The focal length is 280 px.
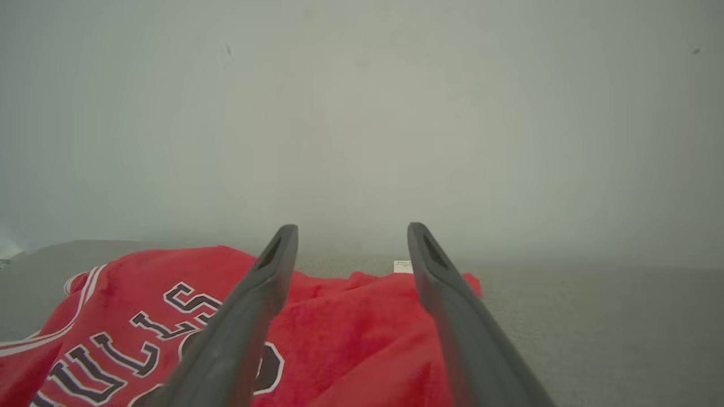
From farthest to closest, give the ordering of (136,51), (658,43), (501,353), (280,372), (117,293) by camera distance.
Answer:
1. (136,51)
2. (658,43)
3. (117,293)
4. (280,372)
5. (501,353)

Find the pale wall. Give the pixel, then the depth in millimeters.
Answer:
(362, 113), 397 millimeters

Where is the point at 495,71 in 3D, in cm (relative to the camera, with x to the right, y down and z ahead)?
(16.1, -19.1, 33.7)

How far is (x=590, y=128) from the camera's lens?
34.4cm

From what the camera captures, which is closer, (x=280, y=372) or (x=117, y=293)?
(x=280, y=372)

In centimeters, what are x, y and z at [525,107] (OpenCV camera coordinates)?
(20.4, -15.2, 34.9)

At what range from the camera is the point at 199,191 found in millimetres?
532

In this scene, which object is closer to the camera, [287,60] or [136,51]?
[287,60]

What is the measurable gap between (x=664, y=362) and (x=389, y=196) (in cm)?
35.0

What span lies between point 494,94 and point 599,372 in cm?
31.8

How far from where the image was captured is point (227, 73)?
16.12 inches

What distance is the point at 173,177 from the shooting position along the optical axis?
52.8 centimetres

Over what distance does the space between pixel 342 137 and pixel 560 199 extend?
329 mm

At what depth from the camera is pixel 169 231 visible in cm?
60.4

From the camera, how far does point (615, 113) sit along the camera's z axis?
0.329 metres

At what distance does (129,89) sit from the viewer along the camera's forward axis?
18.01 inches

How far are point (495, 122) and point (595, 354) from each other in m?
0.291

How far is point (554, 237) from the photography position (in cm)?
42.2
